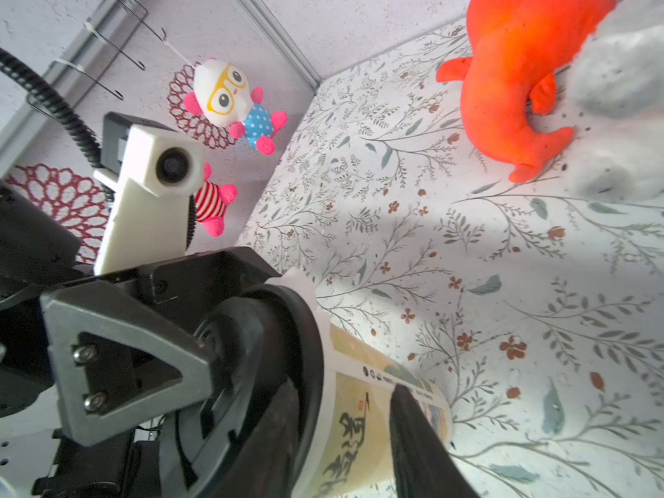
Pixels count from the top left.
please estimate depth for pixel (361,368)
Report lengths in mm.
Roughly 132 mm
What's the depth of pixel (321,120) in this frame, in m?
Roughly 0.614 m
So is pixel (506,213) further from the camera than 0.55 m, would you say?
No
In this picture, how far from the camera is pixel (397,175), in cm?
Roughly 37.4 cm
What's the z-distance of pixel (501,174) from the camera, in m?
Roughly 0.275 m
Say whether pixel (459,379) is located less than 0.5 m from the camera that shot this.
Yes
